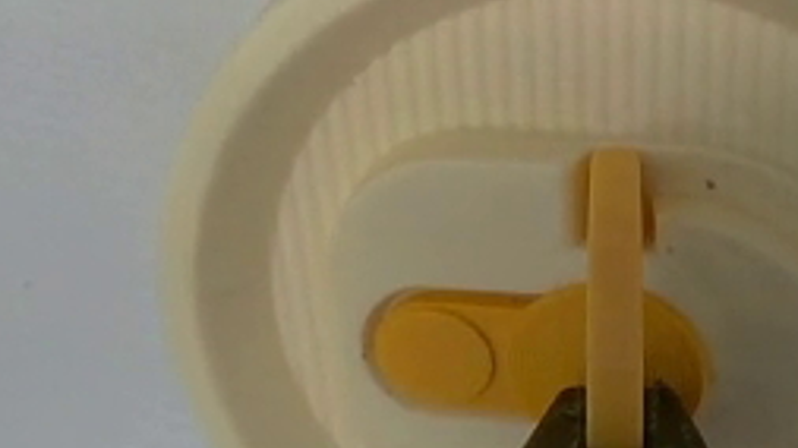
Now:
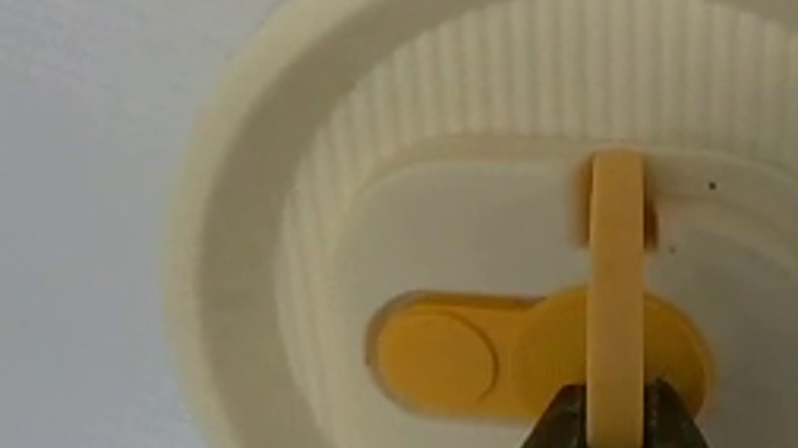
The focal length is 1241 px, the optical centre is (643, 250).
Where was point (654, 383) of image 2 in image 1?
moved
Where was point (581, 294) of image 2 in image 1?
moved
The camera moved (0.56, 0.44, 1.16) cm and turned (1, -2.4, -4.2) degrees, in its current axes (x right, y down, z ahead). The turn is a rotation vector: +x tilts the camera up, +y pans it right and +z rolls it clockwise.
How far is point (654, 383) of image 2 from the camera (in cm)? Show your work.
In image 1: it moved, so can't triangulate
Depth by eye ~ 14.5 cm
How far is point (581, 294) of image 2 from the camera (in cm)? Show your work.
In image 1: it moved, so can't triangulate
Depth by eye ~ 14.4 cm
